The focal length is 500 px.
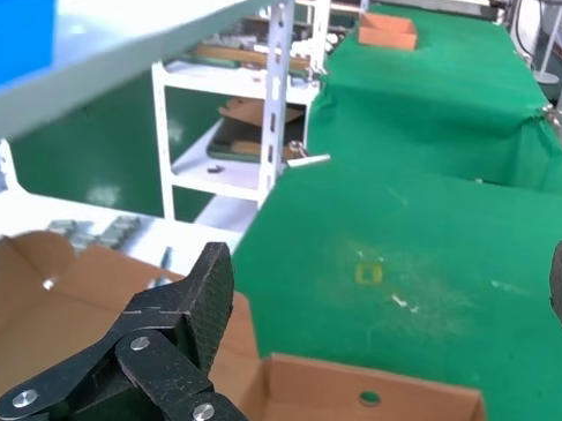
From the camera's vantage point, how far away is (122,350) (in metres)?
0.110

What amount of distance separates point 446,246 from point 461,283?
0.242 ft

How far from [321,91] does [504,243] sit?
72.4cm

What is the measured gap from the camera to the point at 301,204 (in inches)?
27.62

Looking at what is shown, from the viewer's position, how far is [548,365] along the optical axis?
46.9 centimetres

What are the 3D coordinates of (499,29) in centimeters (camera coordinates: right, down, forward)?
(85.2, -71.2, 187.6)

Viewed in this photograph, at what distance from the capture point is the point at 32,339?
1.303ft

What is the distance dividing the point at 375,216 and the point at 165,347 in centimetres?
60.0

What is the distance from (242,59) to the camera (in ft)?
5.044

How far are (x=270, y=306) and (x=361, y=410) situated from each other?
162 millimetres

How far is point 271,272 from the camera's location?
580mm

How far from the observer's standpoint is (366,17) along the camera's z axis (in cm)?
160.4

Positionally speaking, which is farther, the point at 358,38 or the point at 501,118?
the point at 358,38

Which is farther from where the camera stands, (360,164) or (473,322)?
(360,164)

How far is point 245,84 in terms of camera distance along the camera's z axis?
141.5 centimetres

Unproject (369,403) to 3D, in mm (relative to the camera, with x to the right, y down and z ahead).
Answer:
(73, 159, 403)

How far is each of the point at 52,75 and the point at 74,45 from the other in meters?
0.050

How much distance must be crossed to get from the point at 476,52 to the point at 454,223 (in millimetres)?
1068

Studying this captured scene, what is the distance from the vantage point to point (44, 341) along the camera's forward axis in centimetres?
39.5

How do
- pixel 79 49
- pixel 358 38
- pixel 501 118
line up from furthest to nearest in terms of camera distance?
1. pixel 358 38
2. pixel 501 118
3. pixel 79 49

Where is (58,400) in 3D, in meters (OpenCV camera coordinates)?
(-0.040, 0.035, 0.097)

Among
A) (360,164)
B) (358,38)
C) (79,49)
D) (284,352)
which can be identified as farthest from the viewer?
(358,38)

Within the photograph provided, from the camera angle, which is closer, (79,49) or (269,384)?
(79,49)
